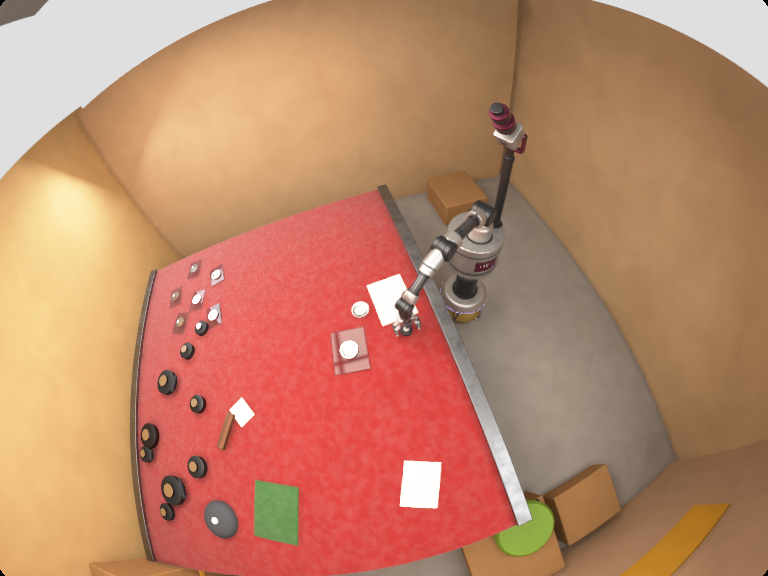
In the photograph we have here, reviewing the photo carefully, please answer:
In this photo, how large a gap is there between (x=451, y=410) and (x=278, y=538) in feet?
3.773

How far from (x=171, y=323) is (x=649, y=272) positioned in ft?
12.630

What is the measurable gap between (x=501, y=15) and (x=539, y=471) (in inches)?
155.54

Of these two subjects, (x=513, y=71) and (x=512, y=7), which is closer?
(x=512, y=7)

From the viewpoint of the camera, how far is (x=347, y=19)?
1569 mm

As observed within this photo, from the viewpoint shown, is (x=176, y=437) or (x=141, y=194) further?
(x=141, y=194)

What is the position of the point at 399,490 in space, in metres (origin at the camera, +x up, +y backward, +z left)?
(-0.967, -1.134, -0.074)

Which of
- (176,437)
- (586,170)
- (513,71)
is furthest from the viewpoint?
(513,71)

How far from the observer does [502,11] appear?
1630 mm

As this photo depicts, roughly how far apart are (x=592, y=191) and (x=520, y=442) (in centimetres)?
223.5

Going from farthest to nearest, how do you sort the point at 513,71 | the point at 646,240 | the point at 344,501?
the point at 513,71
the point at 646,240
the point at 344,501

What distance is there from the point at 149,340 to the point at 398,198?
3.015 m

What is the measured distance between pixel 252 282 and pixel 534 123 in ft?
10.210

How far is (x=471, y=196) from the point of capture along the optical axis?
2.841 meters

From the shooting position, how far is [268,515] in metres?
1.076

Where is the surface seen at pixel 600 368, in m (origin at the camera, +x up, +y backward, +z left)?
(-0.710, -1.961, -1.909)

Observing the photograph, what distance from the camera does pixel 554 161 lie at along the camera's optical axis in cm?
238.4

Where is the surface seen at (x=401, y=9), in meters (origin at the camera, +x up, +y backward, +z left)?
(2.297, -1.571, -0.144)

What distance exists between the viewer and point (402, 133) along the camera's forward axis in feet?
8.648

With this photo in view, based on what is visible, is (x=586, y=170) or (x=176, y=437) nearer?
(x=176, y=437)

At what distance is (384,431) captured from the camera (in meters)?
1.307

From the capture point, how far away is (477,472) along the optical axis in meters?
1.134

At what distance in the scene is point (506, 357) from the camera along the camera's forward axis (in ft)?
7.125
